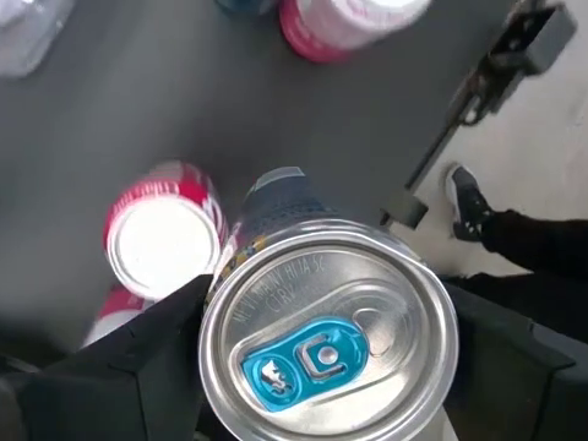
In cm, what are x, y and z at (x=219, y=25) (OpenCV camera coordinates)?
(-5.4, -14.3, 28.8)

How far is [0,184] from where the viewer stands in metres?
0.278

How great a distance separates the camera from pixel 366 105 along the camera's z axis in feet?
1.078

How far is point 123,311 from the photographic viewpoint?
250mm

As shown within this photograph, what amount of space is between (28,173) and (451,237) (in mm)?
1282

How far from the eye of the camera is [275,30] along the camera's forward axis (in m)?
0.298

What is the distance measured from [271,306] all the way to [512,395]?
0.044m

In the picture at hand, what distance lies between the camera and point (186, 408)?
0.268 ft

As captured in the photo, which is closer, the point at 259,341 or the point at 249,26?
the point at 259,341

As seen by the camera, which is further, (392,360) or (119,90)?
(119,90)

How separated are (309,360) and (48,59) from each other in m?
0.292

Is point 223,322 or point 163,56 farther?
point 163,56

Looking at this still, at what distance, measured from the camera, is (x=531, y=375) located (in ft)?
0.204

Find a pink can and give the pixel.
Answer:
(162, 239)

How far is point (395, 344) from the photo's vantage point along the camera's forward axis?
82mm

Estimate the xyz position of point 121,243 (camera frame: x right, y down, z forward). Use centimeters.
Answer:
(-8.4, 1.1, 18.9)

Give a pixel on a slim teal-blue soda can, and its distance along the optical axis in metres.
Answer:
(327, 337), 0.078 metres

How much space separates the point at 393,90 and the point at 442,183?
3.383ft

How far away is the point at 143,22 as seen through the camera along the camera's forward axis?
27.6cm
